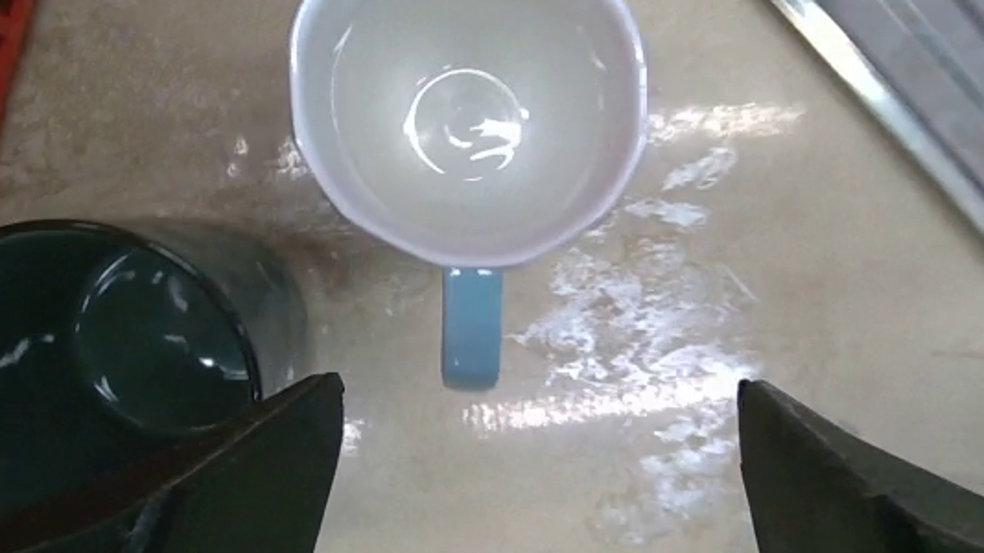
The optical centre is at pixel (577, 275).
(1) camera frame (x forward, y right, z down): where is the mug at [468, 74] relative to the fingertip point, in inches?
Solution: 4.7, -1.3, -3.9
